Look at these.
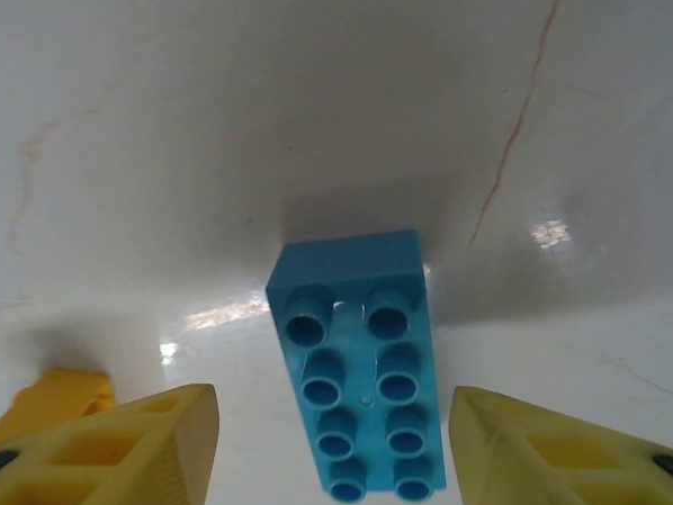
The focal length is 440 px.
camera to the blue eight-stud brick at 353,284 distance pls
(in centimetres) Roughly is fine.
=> It's about 8 cm away.
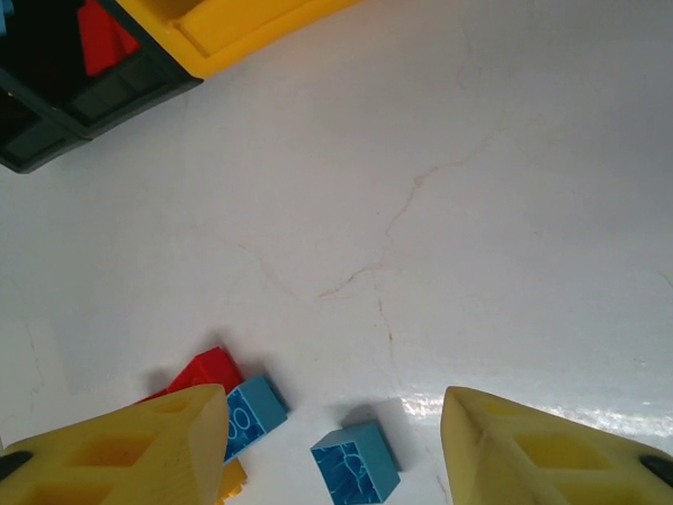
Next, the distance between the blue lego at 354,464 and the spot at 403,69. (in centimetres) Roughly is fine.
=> Looks like 19 cm.
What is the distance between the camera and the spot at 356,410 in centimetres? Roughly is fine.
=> 23 cm or so.
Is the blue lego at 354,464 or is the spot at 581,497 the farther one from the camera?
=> The blue lego at 354,464 is farther.
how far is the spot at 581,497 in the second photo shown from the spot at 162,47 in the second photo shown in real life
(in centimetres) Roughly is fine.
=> About 23 cm, straight-line.
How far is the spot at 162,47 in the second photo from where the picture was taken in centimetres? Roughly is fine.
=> Maybe 21 cm.
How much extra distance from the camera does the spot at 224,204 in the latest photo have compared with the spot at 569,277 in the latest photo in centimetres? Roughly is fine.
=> The spot at 224,204 in the latest photo sits 10 cm further back.
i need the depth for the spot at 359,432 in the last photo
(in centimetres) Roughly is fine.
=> It's about 22 cm away.
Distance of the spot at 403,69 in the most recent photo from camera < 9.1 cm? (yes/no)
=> No
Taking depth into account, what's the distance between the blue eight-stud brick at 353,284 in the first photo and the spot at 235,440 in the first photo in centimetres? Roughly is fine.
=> Just about 8 cm.
